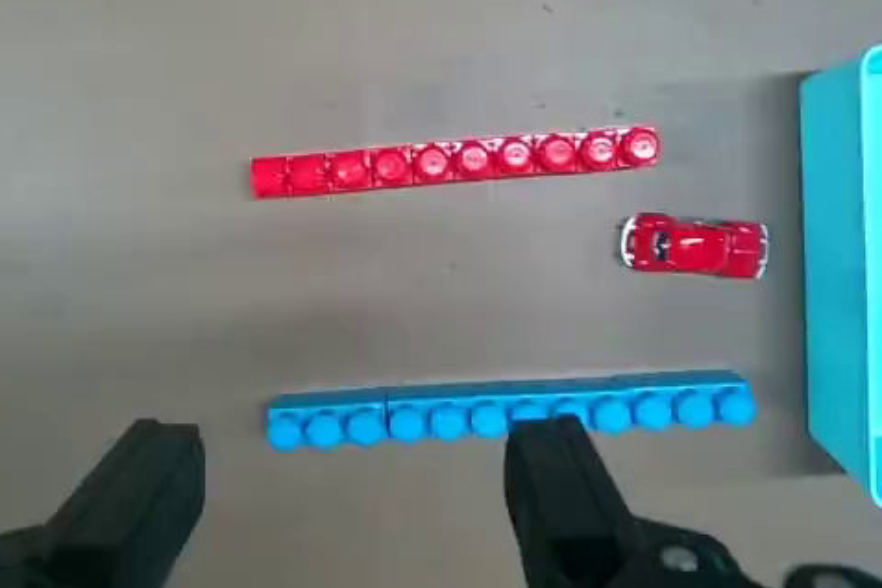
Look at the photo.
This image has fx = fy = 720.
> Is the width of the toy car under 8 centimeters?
Yep
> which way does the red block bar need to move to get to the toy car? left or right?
Right
